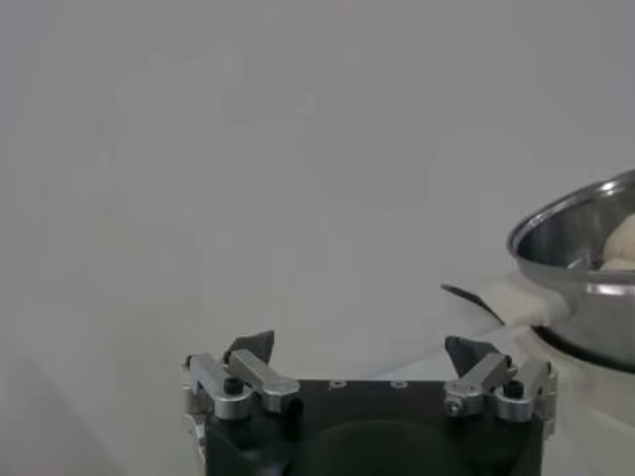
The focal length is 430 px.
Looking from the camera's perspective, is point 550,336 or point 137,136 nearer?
point 550,336

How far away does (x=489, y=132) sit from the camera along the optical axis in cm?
63.9

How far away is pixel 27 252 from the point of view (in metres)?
0.612

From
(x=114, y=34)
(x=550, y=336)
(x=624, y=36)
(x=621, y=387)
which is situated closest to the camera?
(x=621, y=387)

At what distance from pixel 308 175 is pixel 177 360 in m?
0.342

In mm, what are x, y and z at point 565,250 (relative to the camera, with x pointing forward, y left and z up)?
(425, -257, -13)

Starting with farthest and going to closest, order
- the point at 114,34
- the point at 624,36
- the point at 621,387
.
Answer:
the point at 624,36, the point at 114,34, the point at 621,387

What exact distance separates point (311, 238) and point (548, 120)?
1.359ft

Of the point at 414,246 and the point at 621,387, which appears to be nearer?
the point at 621,387

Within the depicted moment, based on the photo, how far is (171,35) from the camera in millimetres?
584

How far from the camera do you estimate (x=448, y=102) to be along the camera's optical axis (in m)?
0.626

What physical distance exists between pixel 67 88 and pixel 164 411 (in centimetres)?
48.6

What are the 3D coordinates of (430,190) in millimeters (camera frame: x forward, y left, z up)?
(645, -173, 72)

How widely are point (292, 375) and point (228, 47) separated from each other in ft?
1.620

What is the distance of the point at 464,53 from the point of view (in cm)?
61.7

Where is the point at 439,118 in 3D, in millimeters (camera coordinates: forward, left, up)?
(628, -182, 179)

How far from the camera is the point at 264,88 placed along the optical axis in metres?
0.602

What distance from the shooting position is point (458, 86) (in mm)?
624

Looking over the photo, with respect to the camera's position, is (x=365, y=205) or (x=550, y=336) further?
(x=365, y=205)

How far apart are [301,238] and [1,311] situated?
43.9cm

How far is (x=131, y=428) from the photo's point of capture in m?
0.666

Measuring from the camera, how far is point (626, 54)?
638mm

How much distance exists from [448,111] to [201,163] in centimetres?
37.0
